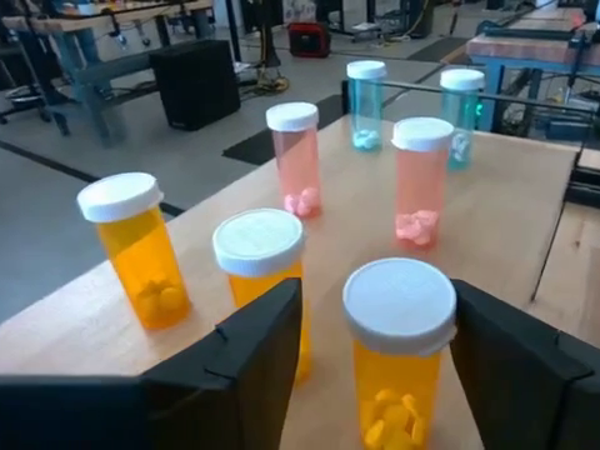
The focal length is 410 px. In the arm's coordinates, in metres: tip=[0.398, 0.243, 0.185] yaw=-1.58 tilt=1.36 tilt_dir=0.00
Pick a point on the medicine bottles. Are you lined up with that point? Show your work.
Medicine bottles: at (403, 356)
Spot straight below the gripper: (381, 299)
Gap right in the picture ≈ 0.003 m
Gap up in the picture ≈ -0.022 m
Picture right, in the arm's axes = (cos(yaw), sin(yaw)) = (cos(-1.58), sin(-1.58)) = (-0.009, -1.000)
Picture up, in the arm's axes = (-sin(yaw), cos(yaw)) = (1.000, -0.009)
Move = gap right * picture right + gap up * picture up = 0.003 * (-0.009, -1.000) + (-0.022) * (1.000, -0.009) = (-0.022, -0.003) m
New position = tip + move = (0.398, 0.243) + (-0.022, -0.003) = (0.376, 0.240) m
Distance to move = sqrt((-0.022)^2 + (-0.003)^2) = 0.022 m
Lined up (within 0.02 m)? 0.022 >= 0.02, so no
